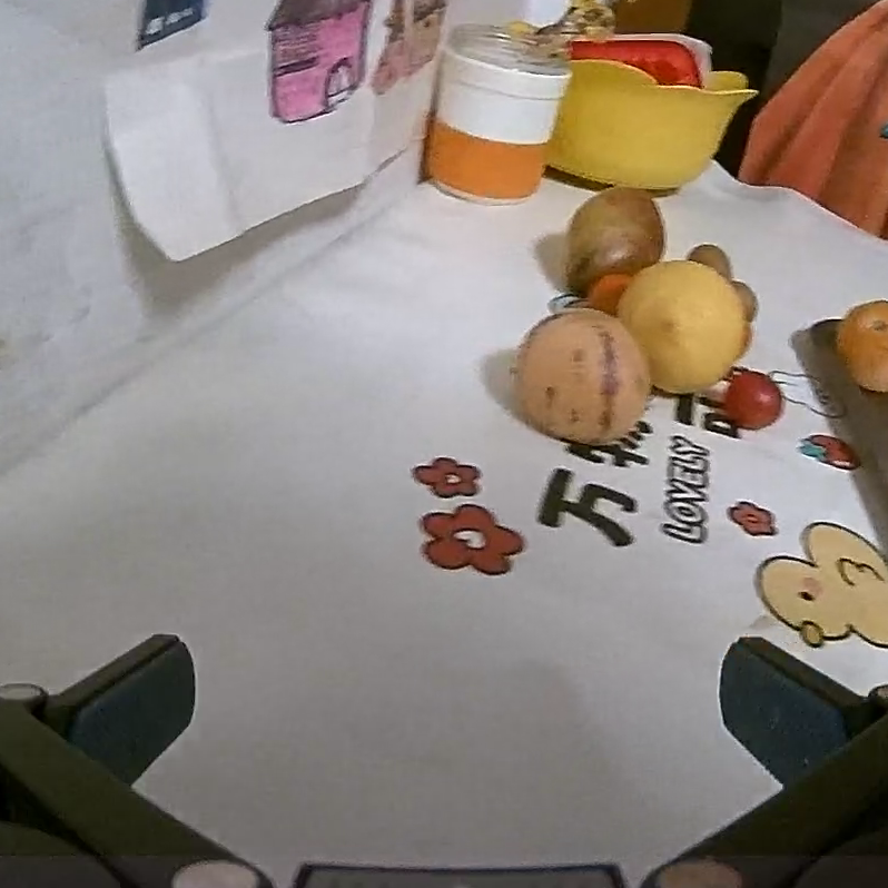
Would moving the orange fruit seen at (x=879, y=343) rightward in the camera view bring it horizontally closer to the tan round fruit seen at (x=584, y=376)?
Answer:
no
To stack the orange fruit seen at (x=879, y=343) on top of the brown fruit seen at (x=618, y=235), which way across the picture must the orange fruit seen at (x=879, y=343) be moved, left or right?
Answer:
left
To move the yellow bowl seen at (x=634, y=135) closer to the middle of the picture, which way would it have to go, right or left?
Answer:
left
